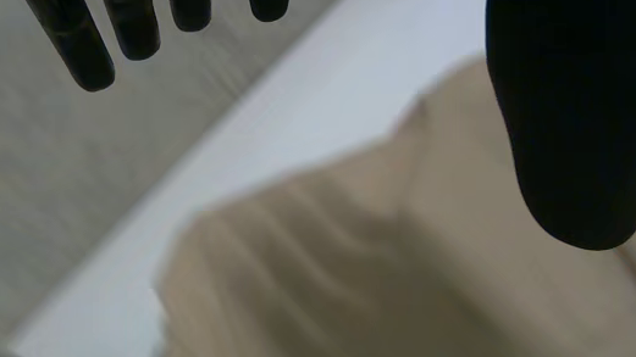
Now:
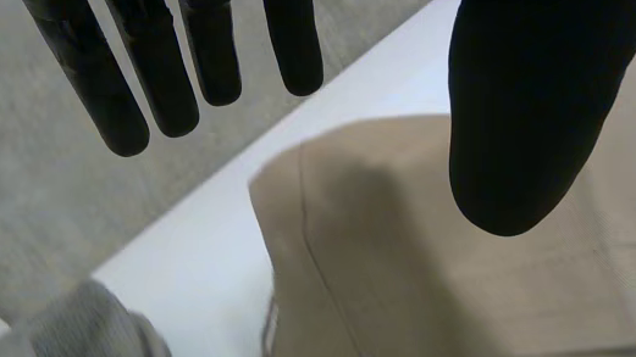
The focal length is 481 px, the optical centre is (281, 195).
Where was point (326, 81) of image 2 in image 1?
[228, 110]
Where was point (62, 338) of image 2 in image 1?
out of view
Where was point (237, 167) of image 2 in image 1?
[152, 206]
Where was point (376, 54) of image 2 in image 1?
[270, 81]
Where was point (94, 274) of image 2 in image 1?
[28, 328]
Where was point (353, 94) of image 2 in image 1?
[249, 126]
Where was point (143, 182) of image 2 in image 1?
[63, 232]
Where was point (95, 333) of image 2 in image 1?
out of view
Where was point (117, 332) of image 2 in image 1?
out of view
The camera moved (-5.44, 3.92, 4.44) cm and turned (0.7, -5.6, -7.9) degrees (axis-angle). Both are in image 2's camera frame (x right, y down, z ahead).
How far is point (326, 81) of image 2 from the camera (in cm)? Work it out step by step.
Same point in image 1: (228, 110)
Lens distortion: small
Without the rotation = (228, 110) rotated by (-0.7, 5.6, 7.9) degrees = (287, 113)
Shift in x = 287 - 326 = -39 px
Pixels from centre = 287 - 281 = 6 px
Depth = (focal length * move right - pixels from centre * move ahead) / shift = (481 * (-5.44) - 6 * 4.44) / (-39) = (-2616.64 - 26.64) / (-39) = -2643.28 / (-39) = 67.8 cm
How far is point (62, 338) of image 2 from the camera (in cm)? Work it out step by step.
Same point in image 1: out of view, so can't triangulate
Estimated depth: about 25.4 cm
